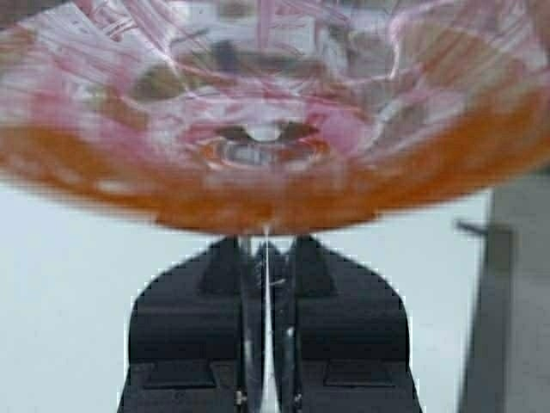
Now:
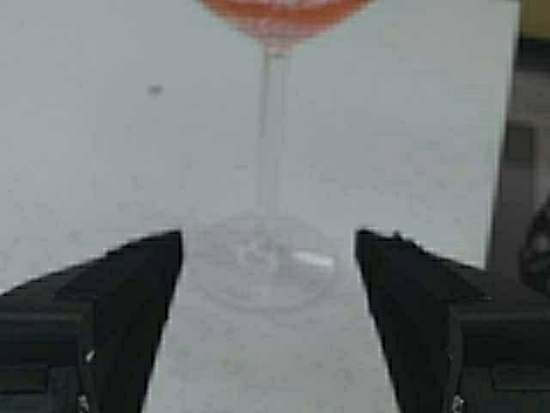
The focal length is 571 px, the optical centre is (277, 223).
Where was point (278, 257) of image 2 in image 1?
out of view
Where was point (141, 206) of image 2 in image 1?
out of view
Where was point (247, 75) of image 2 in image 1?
out of view
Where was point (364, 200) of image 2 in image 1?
out of view
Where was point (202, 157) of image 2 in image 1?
out of view
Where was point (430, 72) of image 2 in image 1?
out of view
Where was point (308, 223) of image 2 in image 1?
out of view
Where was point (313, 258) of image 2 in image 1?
out of view
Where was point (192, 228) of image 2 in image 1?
out of view
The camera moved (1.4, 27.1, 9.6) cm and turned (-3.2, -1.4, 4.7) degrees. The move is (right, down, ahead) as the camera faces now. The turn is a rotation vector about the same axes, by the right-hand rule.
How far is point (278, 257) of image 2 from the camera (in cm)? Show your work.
Match in image 1: out of view, so can't triangulate
Estimated depth ≈ 25.9 cm
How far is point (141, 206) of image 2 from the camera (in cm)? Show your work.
Match in image 1: out of view, so can't triangulate
Estimated depth ≈ 28.8 cm
